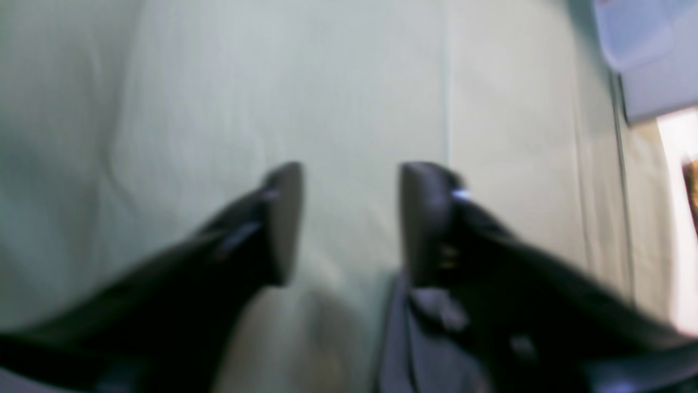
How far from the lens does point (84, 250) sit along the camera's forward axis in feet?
0.434

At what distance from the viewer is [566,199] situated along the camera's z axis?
36.4 cm

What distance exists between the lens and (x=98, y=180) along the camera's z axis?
0.140 meters

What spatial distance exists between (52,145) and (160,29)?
0.084m

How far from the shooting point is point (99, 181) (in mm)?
140

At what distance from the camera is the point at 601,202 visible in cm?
41.0

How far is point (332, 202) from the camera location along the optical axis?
0.653 ft

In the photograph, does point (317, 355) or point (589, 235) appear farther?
point (589, 235)

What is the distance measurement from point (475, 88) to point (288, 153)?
21.5 centimetres

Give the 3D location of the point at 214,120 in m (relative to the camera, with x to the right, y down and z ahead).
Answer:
(-0.081, -0.046, 0.171)

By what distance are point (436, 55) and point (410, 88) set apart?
0.053 meters

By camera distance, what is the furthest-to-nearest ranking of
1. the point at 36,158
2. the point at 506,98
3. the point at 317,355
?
the point at 506,98, the point at 317,355, the point at 36,158

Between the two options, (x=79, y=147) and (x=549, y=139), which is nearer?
(x=79, y=147)

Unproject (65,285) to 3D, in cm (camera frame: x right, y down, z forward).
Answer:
(-12.6, 3.7, 12.7)

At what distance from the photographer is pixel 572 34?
0.437 meters

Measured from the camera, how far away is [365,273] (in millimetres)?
203

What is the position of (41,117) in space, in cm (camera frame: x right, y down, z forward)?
(-14.5, -3.8, 13.4)

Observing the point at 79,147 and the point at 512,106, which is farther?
the point at 512,106

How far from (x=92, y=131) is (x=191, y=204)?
5.6 cm

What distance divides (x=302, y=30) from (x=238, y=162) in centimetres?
11.1

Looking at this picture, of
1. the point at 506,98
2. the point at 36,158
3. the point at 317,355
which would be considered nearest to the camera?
the point at 36,158

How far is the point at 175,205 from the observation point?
153 millimetres

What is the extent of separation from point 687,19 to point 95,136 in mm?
744
